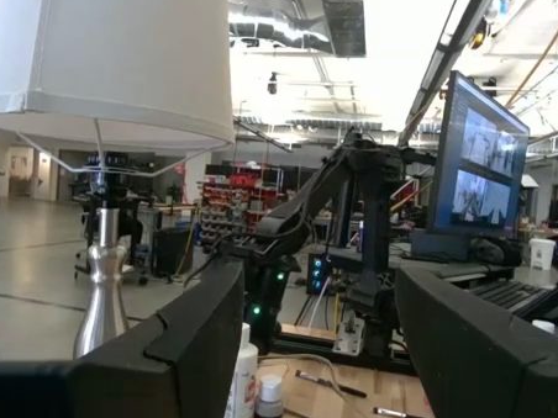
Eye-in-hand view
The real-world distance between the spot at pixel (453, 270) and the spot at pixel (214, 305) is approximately 1.28m.
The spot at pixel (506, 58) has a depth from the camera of 4.18m.
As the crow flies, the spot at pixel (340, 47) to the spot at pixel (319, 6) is 0.55m.
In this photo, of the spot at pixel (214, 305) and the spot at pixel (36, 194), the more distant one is the spot at pixel (36, 194).
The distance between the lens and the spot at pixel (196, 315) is 0.07m.
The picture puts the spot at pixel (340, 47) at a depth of 3.95m.
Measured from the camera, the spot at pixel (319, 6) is 3.49m away.
